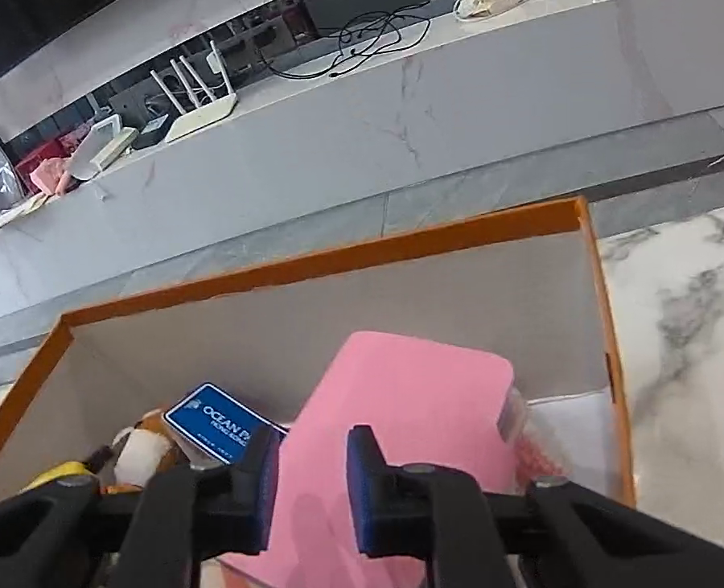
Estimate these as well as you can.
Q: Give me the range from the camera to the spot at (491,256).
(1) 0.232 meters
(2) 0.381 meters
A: 1
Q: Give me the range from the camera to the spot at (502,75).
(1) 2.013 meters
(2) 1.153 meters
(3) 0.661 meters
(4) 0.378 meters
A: 2
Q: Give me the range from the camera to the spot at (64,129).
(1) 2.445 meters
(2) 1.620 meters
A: 2
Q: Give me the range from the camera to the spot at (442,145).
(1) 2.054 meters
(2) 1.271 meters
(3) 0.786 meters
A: 2
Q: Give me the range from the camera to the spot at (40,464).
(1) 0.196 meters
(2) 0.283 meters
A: 2
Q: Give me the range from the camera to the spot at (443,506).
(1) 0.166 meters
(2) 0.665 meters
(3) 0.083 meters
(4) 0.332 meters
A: 3
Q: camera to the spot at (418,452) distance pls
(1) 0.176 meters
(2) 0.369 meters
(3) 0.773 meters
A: 1
